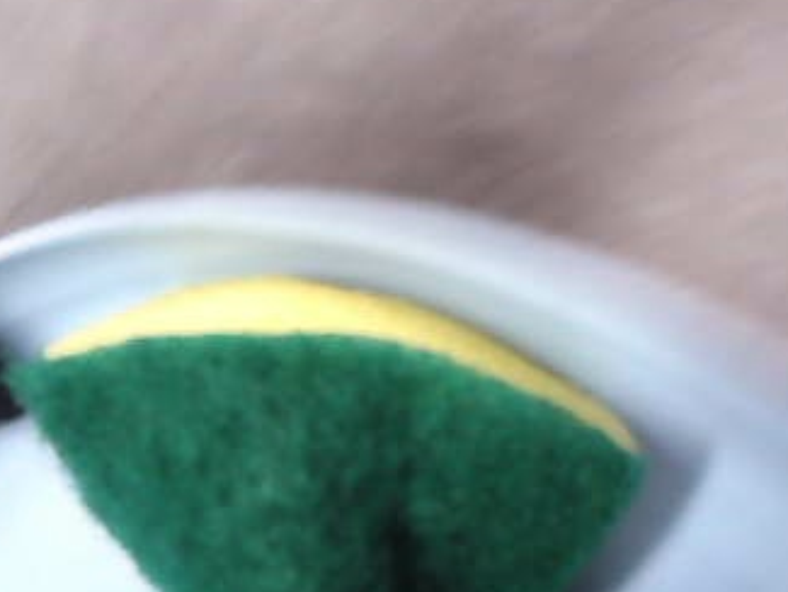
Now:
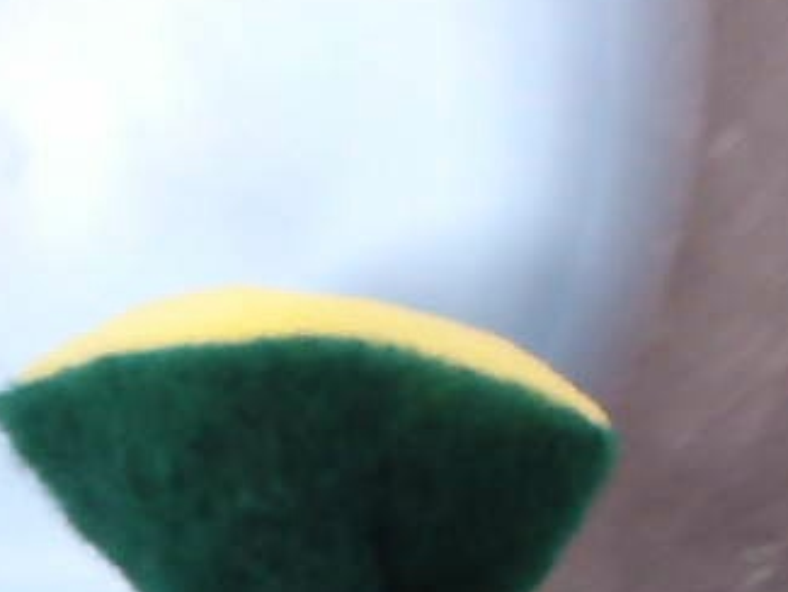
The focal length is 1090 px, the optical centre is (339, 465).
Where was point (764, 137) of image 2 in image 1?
out of view
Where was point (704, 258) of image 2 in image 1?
out of view
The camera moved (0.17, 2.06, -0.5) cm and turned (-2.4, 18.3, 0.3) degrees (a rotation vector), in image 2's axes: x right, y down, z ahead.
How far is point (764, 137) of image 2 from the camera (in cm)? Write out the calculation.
In image 1: out of view, so can't triangulate
Estimated depth: about 35.1 cm
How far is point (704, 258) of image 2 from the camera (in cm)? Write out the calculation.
In image 1: out of view, so can't triangulate
Estimated depth: about 33.6 cm
